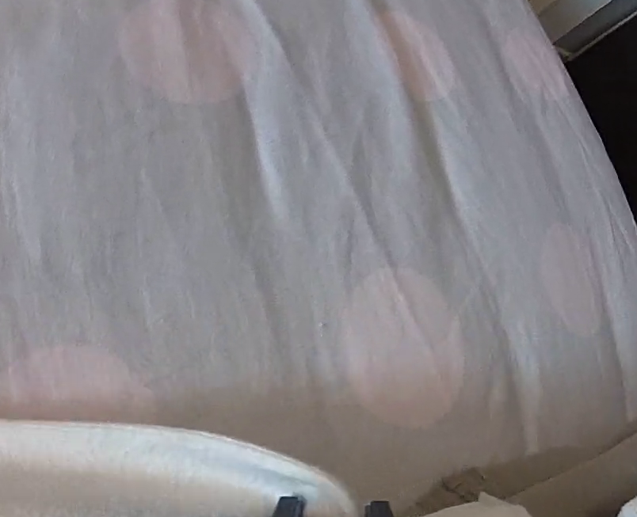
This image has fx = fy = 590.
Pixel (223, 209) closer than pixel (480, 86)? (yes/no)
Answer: yes
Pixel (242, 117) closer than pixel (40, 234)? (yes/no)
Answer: no
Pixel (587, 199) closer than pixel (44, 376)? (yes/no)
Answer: no
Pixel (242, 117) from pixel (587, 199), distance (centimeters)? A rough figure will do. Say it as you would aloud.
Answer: twenty-five centimetres
